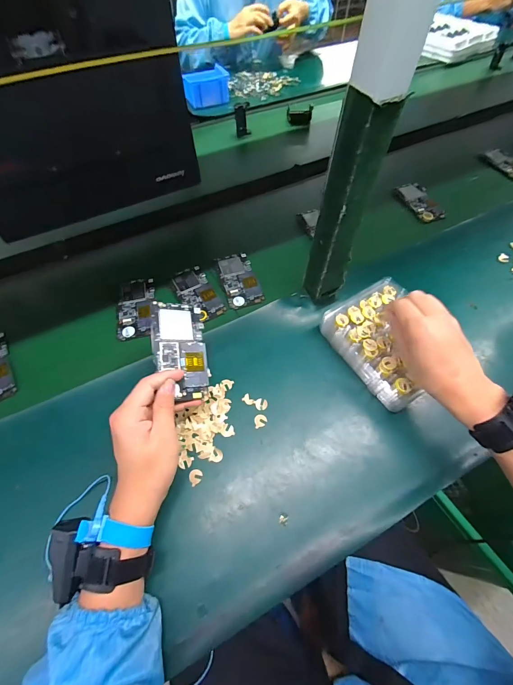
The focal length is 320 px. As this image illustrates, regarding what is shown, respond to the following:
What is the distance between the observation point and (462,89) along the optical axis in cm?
121.2

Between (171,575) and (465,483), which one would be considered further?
(465,483)

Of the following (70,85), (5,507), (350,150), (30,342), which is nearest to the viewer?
(350,150)

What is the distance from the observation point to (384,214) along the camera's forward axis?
2.274 feet

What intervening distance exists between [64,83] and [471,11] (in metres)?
1.780

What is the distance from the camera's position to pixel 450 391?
1.180 feet

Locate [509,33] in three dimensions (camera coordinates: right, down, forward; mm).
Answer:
(1172, -1434, 1470)

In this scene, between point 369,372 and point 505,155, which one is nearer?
point 369,372

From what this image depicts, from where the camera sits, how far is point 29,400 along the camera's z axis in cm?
48.9

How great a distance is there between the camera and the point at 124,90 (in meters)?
0.482

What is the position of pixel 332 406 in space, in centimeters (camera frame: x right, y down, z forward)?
(11.2, 9.5, 46.6)

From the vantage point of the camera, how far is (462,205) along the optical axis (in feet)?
2.320

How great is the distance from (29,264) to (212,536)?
60.1cm

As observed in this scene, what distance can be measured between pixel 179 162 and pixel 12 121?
0.826 ft

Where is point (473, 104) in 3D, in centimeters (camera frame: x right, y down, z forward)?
(83.6, -91.4, 122.0)

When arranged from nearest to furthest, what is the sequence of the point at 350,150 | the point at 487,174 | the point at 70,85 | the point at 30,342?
the point at 350,150 → the point at 70,85 → the point at 30,342 → the point at 487,174

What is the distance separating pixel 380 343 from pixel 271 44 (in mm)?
1271

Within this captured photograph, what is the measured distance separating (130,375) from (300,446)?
10.85 inches

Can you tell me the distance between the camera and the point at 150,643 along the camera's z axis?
1.000 feet

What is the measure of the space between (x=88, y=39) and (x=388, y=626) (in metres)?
0.916

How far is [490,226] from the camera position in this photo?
66.7 centimetres

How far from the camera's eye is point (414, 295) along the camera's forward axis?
410 mm

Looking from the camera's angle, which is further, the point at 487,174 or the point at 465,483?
the point at 465,483
